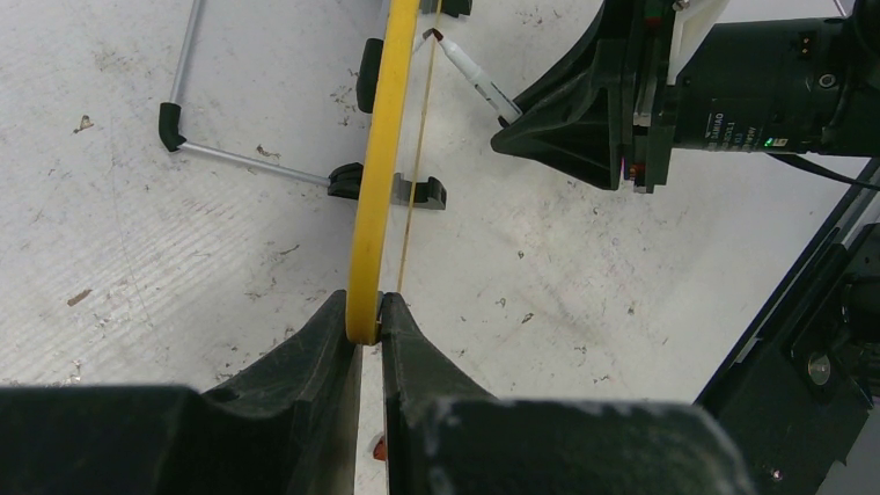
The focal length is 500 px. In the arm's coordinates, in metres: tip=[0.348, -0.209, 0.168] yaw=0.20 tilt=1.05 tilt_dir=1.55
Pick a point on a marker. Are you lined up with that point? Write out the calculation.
Marker: pixel (492, 94)
Spot straight below the gripper: (284, 304)
Offset right in the image ≈ 0.106 m
Offset up in the image ≈ 0.122 m
Image right, in the arm's axes = (cos(yaw), sin(yaw)) = (cos(0.20), sin(0.20)) = (0.980, 0.199)
Image up, in the arm's axes = (-sin(yaw), cos(yaw)) = (-0.199, 0.980)
Move = offset right * image right + offset up * image up = 0.106 * (0.980, 0.199) + 0.122 * (-0.199, 0.980) = (0.080, 0.141) m
Target = tip + move = (0.348, -0.209) + (0.080, 0.141) = (0.428, -0.068) m
Length of the move = sqrt(0.080^2 + 0.141^2) = 0.162 m
Lined up (within 0.02 m)? 0.162 >= 0.02, so no
